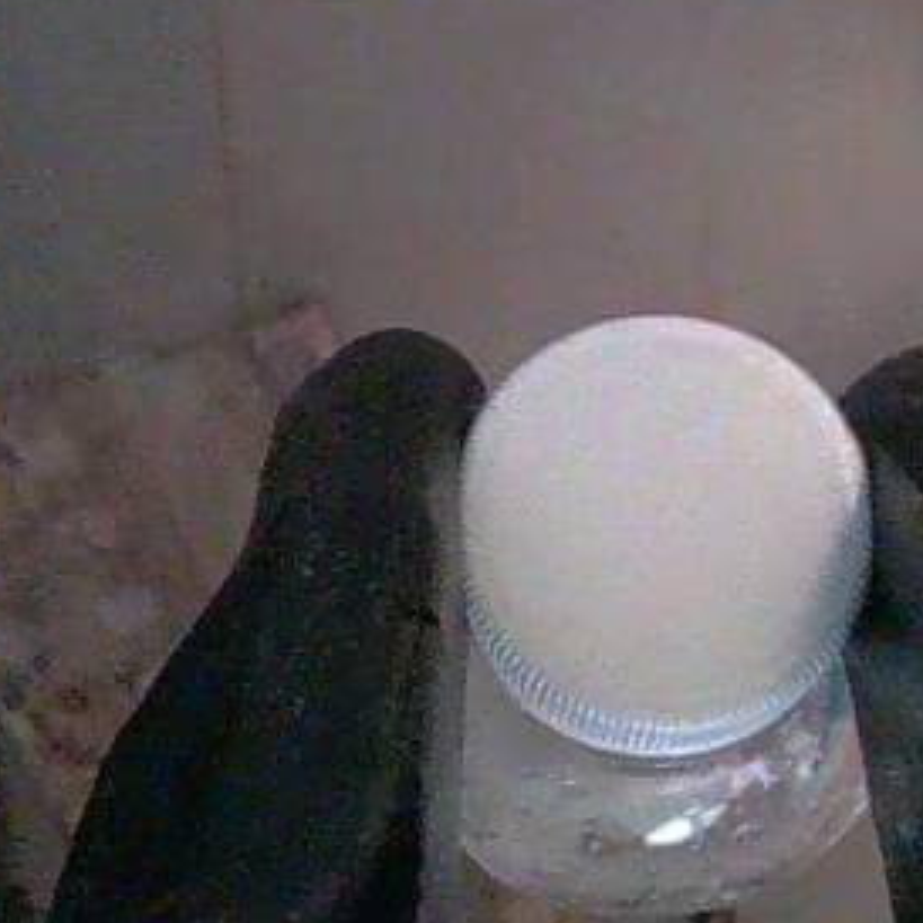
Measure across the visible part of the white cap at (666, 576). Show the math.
True size: about 2.7 cm
Endpoints: (666, 319), (666, 755)
Apparent size = 755 - 319 = 436 px
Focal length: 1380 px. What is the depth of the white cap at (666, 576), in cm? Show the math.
Depth = focal length * true size / apparent size = 1380 * 2.7 / 436 = 8.5 cm
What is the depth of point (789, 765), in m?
0.100
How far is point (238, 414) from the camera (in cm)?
70.3
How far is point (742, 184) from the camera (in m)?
0.632
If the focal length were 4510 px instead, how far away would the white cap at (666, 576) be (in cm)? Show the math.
Depth = focal length * true size / apparent size = 4510 * 2.7 / 436 = 27.9 cm
